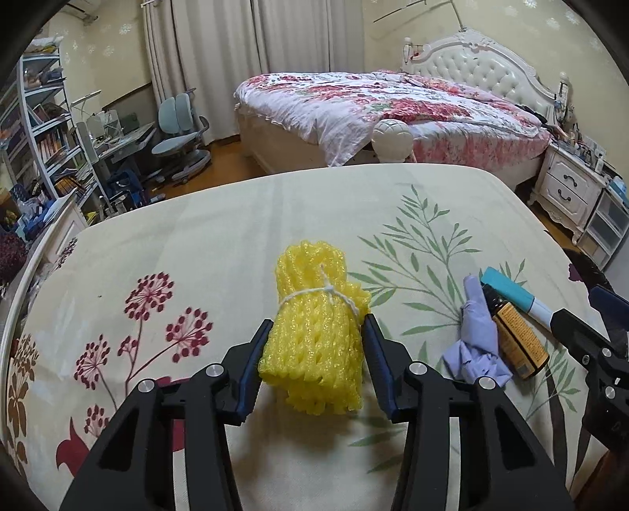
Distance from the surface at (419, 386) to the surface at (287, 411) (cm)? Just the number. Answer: 7.6
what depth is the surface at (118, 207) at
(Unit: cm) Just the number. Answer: 107.0
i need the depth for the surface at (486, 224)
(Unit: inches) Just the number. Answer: 7.9
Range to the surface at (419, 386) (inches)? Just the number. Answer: 2.6
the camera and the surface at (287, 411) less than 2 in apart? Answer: no
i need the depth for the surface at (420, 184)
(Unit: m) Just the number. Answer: 0.252
